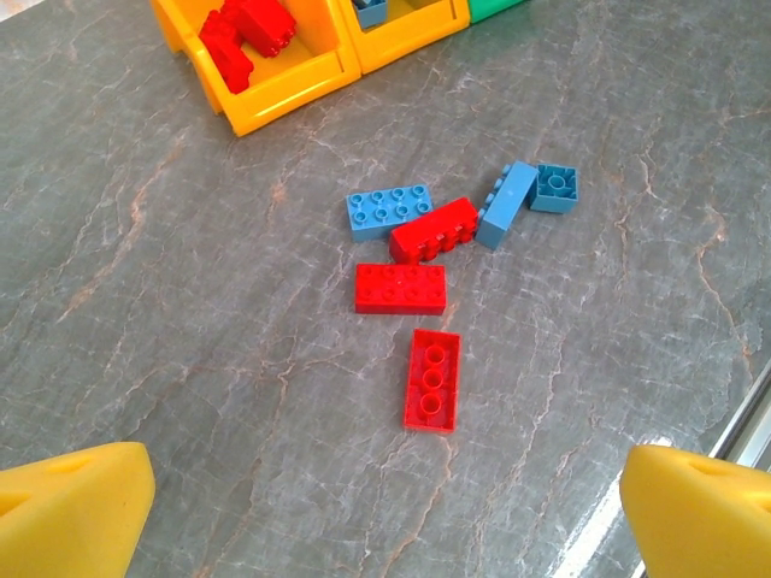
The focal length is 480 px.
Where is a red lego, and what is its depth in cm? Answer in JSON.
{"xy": [435, 234], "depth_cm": 34.1}
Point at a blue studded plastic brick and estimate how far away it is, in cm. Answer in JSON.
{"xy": [378, 211], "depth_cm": 35.8}
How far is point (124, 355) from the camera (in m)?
0.329
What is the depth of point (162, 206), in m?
0.379
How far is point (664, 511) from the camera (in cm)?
8.1
